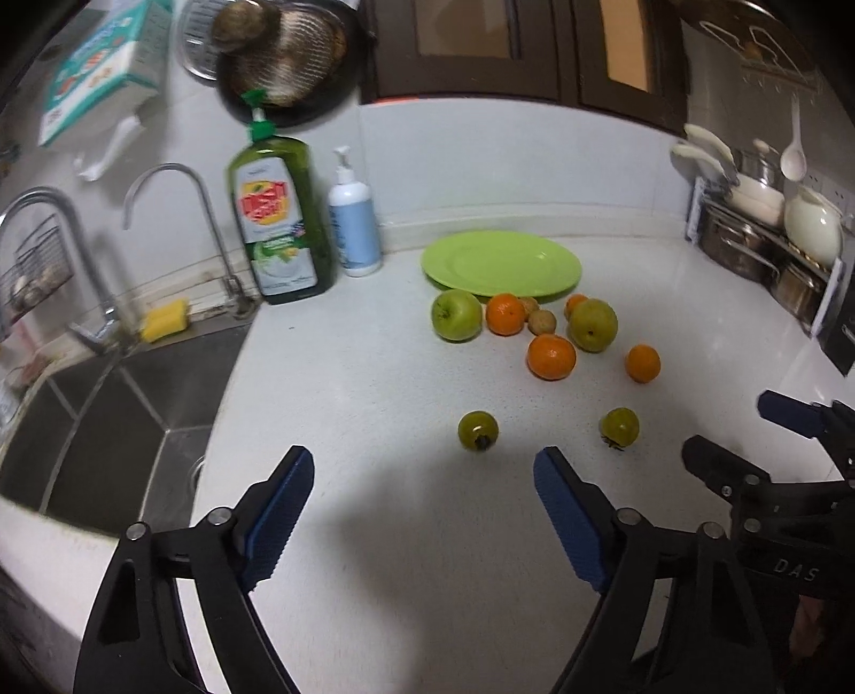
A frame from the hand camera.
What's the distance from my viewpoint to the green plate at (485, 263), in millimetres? Depth: 444 millimetres.
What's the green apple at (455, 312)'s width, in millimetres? 48 millimetres, roughly.
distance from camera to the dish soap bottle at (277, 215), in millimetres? Looks like 339 millimetres.
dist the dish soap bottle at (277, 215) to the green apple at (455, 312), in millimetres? 247 millimetres
